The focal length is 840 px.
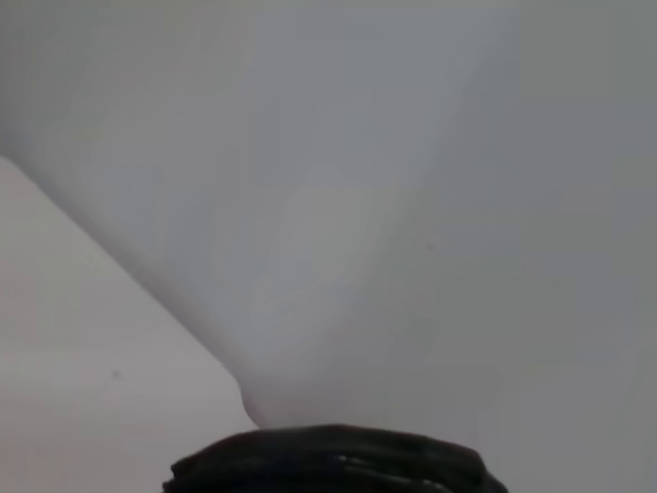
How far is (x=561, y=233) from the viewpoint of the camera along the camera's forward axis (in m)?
0.45

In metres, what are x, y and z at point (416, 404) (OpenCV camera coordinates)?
(0.053, 0.094, 0.499)

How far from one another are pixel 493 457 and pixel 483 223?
131 mm

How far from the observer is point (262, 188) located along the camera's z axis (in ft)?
1.98

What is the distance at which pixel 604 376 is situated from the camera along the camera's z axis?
42.7 cm

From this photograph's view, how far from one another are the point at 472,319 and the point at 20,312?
0.28 metres

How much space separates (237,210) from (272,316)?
0.09 meters

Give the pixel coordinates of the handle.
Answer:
(358, 471)

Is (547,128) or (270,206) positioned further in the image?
(270,206)

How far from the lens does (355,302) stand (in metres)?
0.54

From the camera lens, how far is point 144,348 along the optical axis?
564 mm

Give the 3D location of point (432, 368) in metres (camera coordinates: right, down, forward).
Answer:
(0.061, 0.072, 0.494)

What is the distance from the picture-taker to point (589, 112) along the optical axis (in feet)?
1.46

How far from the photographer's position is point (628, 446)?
0.42 m

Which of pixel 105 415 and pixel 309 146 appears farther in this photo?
pixel 309 146

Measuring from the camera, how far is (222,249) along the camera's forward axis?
62.4 centimetres

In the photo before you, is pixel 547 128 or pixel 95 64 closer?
pixel 547 128

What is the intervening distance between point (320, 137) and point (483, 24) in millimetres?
135
